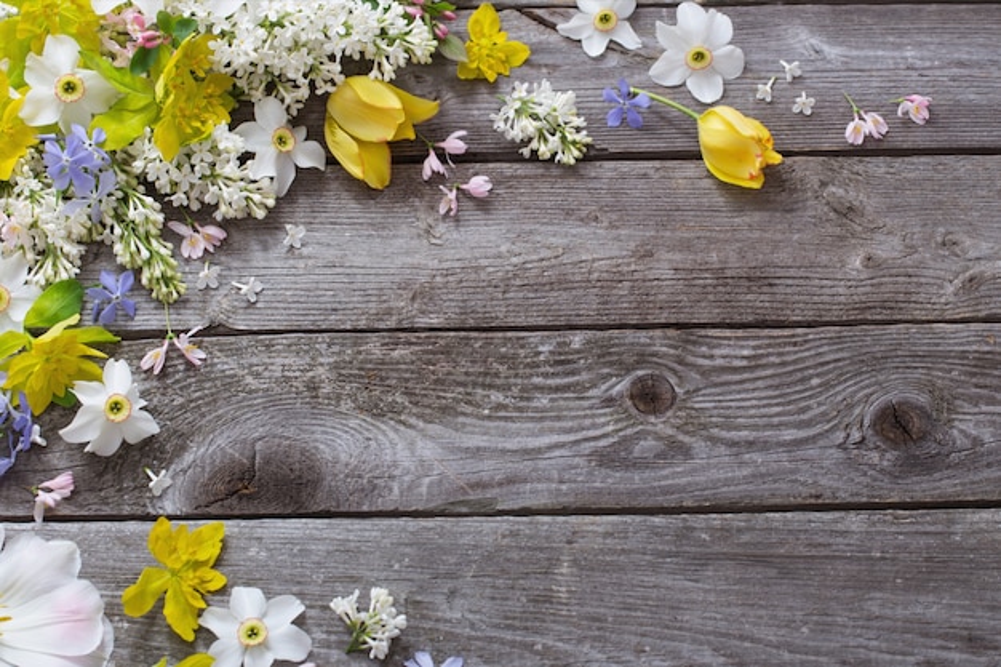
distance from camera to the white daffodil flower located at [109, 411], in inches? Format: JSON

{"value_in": 42.9}

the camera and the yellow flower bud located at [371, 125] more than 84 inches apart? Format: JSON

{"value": false}

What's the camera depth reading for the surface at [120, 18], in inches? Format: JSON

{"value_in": 44.7}

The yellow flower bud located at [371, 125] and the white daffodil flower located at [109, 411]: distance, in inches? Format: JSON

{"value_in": 10.0}

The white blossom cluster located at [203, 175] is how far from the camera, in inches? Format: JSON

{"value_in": 44.6}

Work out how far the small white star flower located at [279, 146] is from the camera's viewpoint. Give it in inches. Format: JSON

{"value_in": 45.1}

